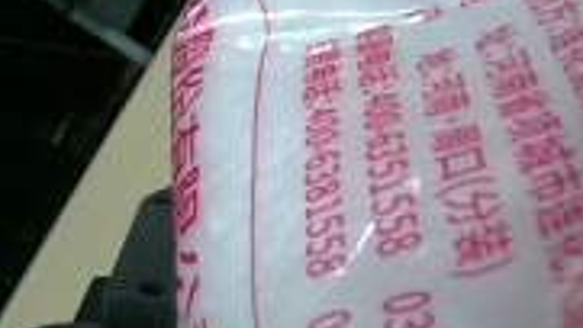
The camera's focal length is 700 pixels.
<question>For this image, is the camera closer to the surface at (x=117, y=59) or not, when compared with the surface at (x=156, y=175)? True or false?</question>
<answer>False</answer>
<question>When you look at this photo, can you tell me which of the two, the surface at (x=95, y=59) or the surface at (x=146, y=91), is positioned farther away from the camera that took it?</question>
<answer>The surface at (x=95, y=59), by depth.</answer>
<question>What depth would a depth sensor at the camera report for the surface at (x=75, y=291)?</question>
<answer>The camera is 1.4 feet from the surface at (x=75, y=291).</answer>
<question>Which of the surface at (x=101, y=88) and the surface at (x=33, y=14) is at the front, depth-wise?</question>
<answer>The surface at (x=33, y=14).</answer>
